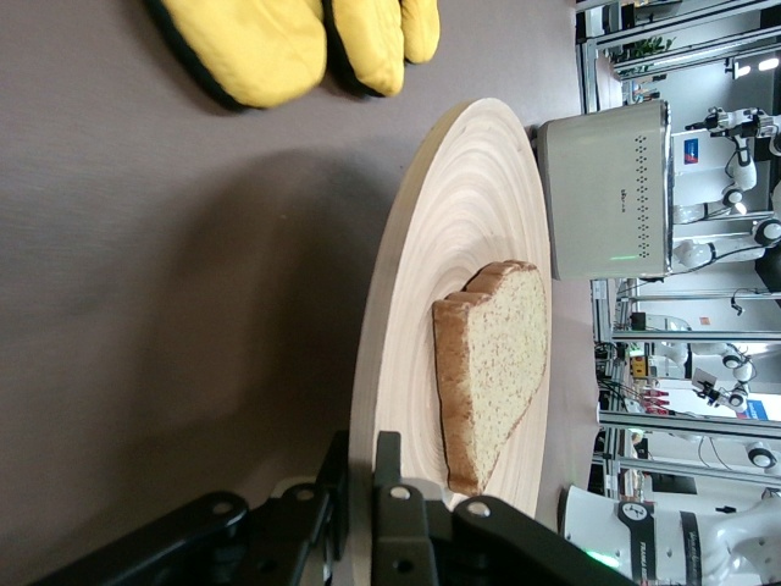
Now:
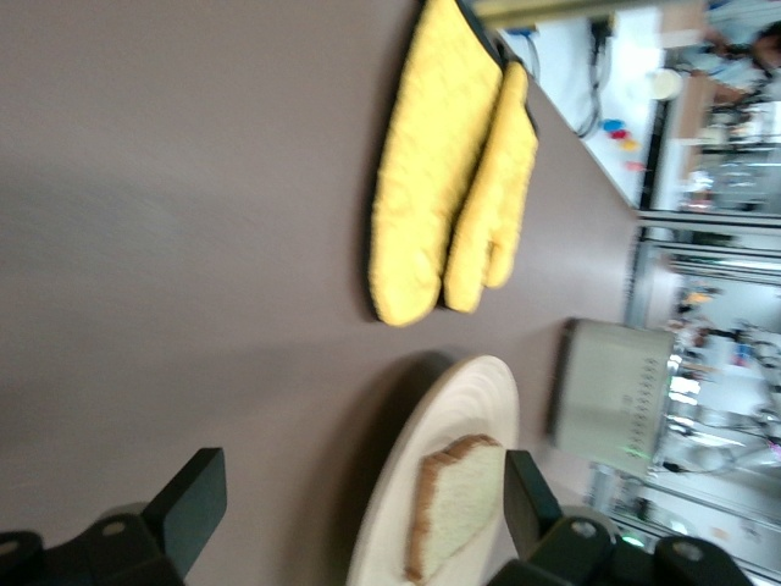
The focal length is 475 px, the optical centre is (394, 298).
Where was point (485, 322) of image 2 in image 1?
[429, 124]
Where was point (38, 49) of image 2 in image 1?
out of view
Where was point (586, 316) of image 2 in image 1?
[547, 119]
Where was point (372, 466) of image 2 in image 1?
[321, 357]
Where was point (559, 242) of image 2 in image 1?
[496, 17]
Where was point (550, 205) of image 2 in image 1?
out of view
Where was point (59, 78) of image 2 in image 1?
out of view
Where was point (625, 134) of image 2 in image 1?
out of view
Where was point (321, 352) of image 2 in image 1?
[114, 171]
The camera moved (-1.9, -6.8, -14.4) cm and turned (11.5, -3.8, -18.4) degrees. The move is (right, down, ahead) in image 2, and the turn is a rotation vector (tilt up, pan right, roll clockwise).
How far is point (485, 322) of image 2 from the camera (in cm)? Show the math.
Match in image 1: (429, 124)
Lens distortion: small
Without the rotation = (429, 124) rotated by (-11.5, 3.8, 18.4) degrees = (495, 247)
Parallax in y = 247 − 322 = -75 px
Pixels from centre = 247 − 298 = -51 px
Depth = (focal length × move down − pixels from centre × move ahead) ÷ parallax = (475 × (-6.8) − (-51) × (-14.4)) ÷ (-75) = (-3230 − 734.4) ÷ (-75) = -3964.4 ÷ (-75) = 52.9 cm
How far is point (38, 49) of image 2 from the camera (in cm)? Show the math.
Match in image 1: out of view, so can't triangulate
Depth ≈ 16.0 cm
